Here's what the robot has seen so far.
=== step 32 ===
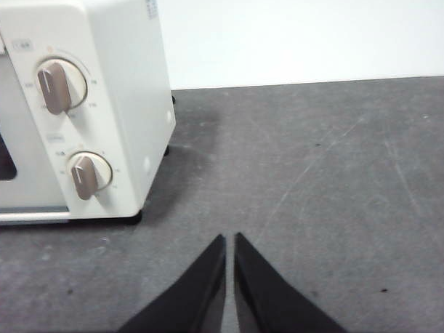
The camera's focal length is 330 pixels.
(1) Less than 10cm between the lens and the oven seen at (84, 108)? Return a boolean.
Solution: False
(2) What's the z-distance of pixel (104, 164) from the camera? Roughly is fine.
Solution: Around 27cm.
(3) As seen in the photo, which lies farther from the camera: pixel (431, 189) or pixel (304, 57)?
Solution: Farther: pixel (304, 57)
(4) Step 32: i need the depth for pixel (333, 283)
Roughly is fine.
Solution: Close to 26cm.
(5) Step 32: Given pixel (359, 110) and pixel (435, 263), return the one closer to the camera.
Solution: Pixel (435, 263), I think.
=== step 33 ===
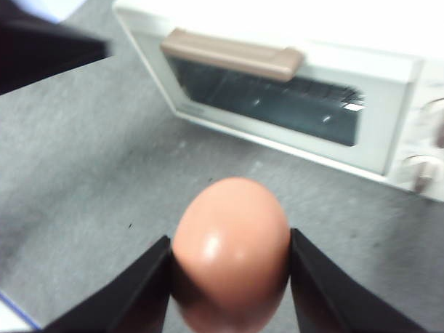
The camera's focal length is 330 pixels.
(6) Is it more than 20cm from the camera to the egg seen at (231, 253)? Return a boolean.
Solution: False
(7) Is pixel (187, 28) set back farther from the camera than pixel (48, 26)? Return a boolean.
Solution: True
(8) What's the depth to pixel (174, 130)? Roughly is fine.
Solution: Approximately 51cm.
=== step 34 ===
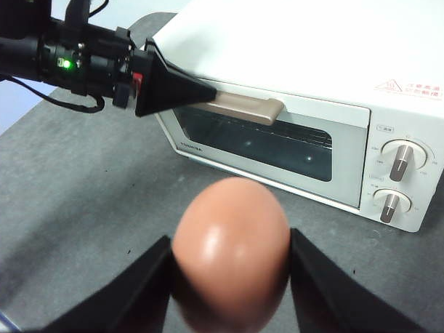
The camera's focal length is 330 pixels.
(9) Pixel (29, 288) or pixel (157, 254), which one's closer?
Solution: Pixel (157, 254), I think.
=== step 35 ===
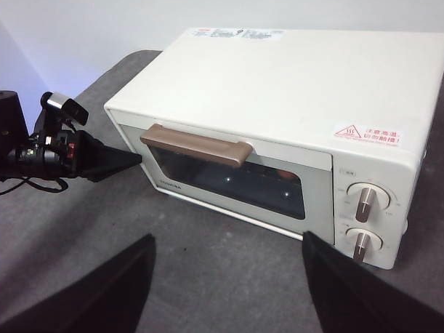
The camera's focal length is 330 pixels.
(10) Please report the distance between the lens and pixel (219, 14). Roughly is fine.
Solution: It's roughly 78cm from the lens.
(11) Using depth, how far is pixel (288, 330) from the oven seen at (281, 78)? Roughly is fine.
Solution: About 29cm.
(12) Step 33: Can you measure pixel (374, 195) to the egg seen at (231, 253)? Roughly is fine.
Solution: It comes to 33cm.
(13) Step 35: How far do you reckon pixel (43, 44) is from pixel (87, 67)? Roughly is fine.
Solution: It comes to 18cm.
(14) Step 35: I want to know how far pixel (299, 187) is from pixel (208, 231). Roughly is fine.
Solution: I get 17cm.
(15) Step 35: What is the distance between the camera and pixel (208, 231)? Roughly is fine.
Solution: About 50cm from the camera.
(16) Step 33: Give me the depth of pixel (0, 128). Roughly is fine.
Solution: I'd estimate 63cm.
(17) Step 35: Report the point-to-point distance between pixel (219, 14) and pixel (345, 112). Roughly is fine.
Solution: Roughly 58cm in a straight line.
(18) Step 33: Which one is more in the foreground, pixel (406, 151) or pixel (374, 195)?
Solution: Pixel (406, 151), I think.
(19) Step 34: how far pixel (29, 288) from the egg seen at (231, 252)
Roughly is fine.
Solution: Close to 49cm.
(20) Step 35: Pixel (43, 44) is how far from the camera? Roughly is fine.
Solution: Pixel (43, 44) sits about 116cm away.
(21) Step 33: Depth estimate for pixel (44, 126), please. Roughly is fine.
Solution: It's about 60cm away.
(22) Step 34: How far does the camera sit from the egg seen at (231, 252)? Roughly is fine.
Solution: About 10cm.
